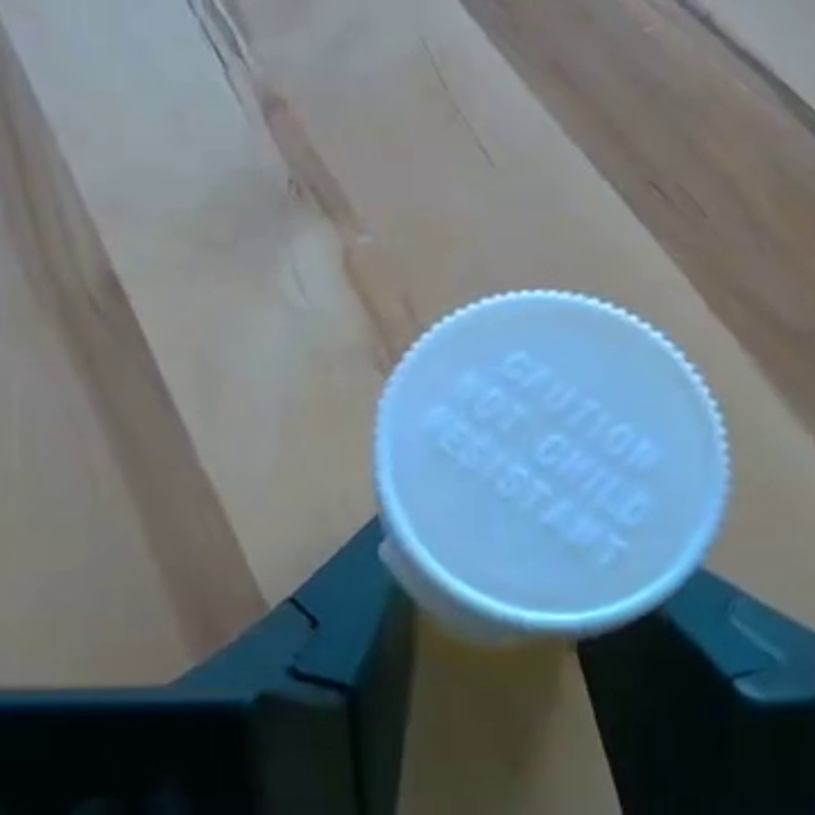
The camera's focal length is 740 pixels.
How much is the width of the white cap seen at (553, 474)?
Roughly 0.028 m.
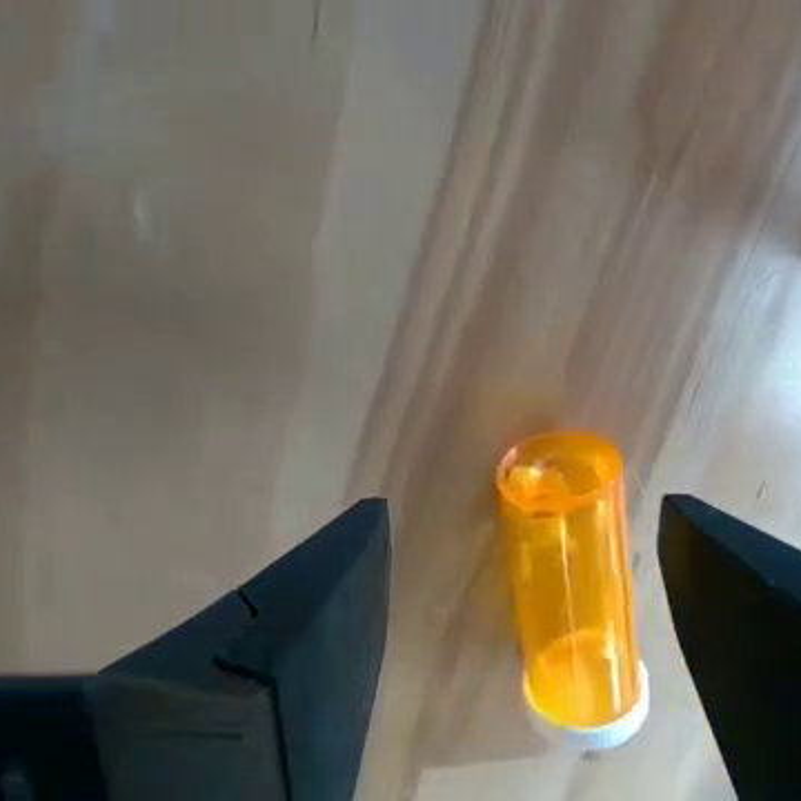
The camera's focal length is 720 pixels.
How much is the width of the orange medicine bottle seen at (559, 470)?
Roughly 0.023 m.
